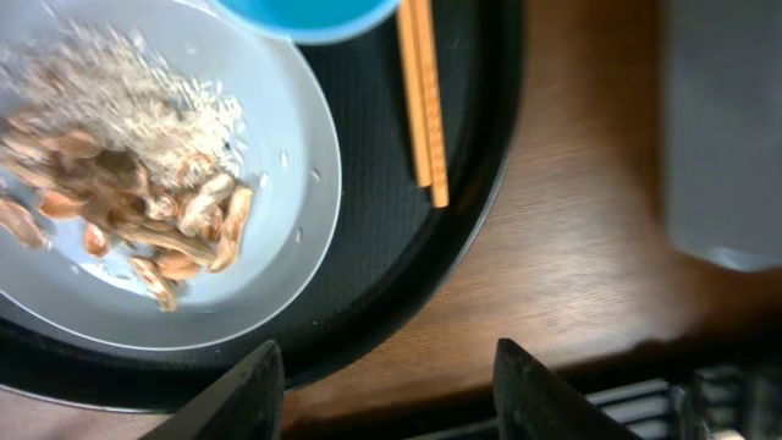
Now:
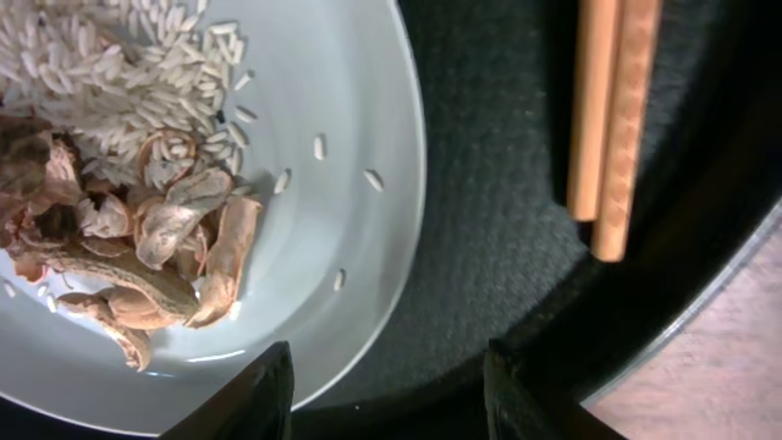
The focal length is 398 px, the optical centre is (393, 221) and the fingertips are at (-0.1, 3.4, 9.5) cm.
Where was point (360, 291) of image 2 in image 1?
[312, 240]
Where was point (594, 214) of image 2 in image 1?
[429, 182]
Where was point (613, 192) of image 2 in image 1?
[436, 170]
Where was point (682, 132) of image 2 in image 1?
[464, 140]
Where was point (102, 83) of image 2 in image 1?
[165, 131]
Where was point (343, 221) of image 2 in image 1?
[299, 200]
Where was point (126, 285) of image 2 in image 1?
[171, 247]
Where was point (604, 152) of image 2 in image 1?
[428, 150]
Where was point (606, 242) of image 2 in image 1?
[438, 196]
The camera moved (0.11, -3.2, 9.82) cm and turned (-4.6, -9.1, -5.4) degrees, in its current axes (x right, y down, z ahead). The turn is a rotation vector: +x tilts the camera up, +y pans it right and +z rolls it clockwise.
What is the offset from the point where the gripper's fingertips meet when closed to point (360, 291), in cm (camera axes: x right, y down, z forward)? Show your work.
Match in image 1: (312, 240)
Lens distortion: small
Without the rotation = (312, 240) rotated by (4.6, 9.1, 5.4) degrees = (376, 203)
Disparity in y = 203 - 291 = -88 px
Pixels from centre = 203 - 221 = -18 px
Depth = (focal length · move down - pixels from centre · move ahead) / disparity = (398 · (-3.2) - (-18) · 9.82) / (-88) = (-1273.6 - (-176.76)) / (-88) = -1096.84 / (-88) = 12.5 cm
Right of the camera = (x - centre x) · depth / focal length = (360 - 393) · 12.5 / 398 = -1.0 cm
Down from the camera = (y - centre y) · depth / focal length = (291 - 221) · 12.5 / 398 = 2.2 cm
From the fingertips = (right, down, depth) - fingertips = (-1.0, 2.2, 12.5) - (-0.1, 3.4, 9.5) = (-0.9, -1.2, 3.0) cm
Between the fingers? no
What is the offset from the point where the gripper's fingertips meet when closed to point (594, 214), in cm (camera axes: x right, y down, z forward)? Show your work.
Match in image 1: (429, 182)
Lens distortion: small
Without the rotation = (429, 182) rotated by (4.6, 9.1, 5.4) degrees = (500, 155)
Disparity in x = 500 - 594 = -94 px
Pixels from centre = 500 - 393 = 107 px
Depth = (focal length · move right - pixels from centre · move ahead) / disparity = (398 · 0.11 - 107 · 9.82) / (-94) = (43.78 - 1050.74) / (-94) = -1006.96 / (-94) = 10.7 cm
Right of the camera = (x - centre x) · depth / focal length = (594 - 393) · 10.7 / 398 = 5.4 cm
Down from the camera = (y - centre y) · depth / focal length = (214 - 221) · 10.7 / 398 = -0.2 cm
From the fingertips = (right, down, depth) - fingertips = (5.4, -0.2, 10.7) - (-0.1, 3.4, 9.5) = (5.5, -3.6, 1.2) cm
Between the fingers? no
